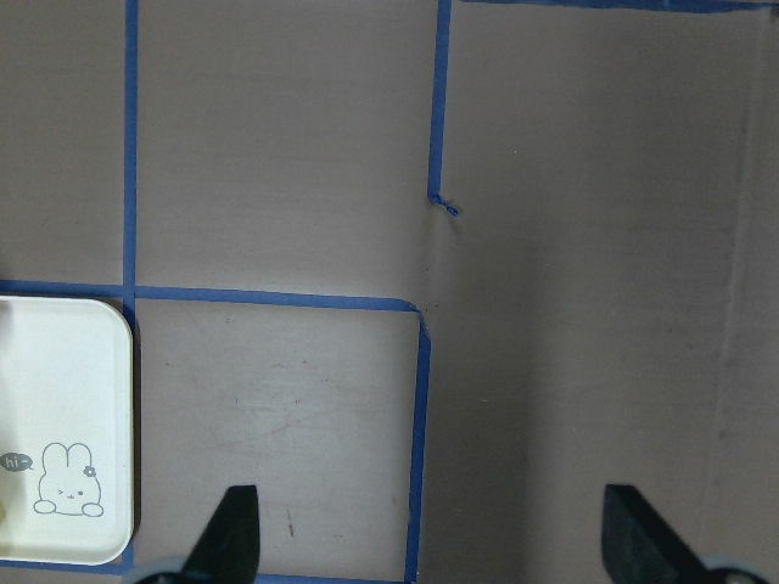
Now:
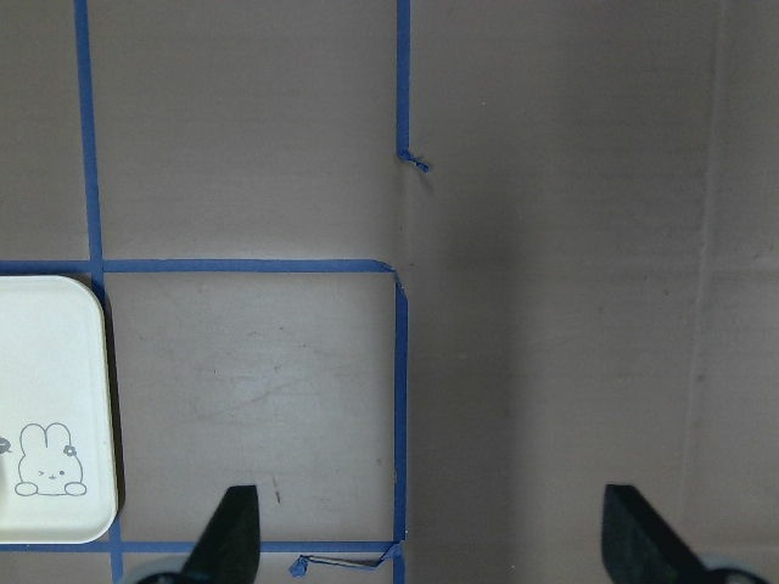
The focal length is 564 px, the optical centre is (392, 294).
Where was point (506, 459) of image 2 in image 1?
[522, 505]
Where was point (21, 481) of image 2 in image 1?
[40, 498]
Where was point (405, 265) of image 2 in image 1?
[430, 306]
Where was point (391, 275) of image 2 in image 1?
[416, 315]
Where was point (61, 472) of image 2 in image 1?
[80, 492]
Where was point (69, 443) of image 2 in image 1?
[90, 464]
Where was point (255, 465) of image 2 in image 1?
[270, 496]
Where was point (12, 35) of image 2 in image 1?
[65, 68]
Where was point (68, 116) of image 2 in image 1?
[112, 146]
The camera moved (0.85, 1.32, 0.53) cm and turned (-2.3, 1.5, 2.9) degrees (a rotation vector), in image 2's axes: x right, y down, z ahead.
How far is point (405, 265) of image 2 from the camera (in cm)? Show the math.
Same point in image 1: (430, 306)
Lens distortion: small
Without the rotation = (430, 306) rotated by (2.3, -1.5, -2.9) degrees = (415, 282)
Shift in y = 282 - 265 = 17 px
Pixels from centre = 282 - 294 = -12 px
Depth = (focal length × move down - pixels from centre × move ahead) / shift = (564 × 1.32 - (-12) × 0.53) / 17 = (744.48 - (-6.36)) / 17 = 750.84 / 17 = 44.2 cm
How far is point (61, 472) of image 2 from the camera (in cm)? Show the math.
Same point in image 1: (80, 492)
Lens distortion: small
Without the rotation = (80, 492) rotated by (2.3, -1.5, -2.9) degrees = (75, 485)
Shift in x = 75 - 61 = 14 px
Pixels from centre = 75 - 392 = -317 px
Depth = (focal length × move right - pixels from centre × move ahead) / shift = (564 × 0.85 - (-317) × 0.53) / 14 = (479.4 - (-168.01)) / 14 = 647.41 / 14 = 46.2 cm
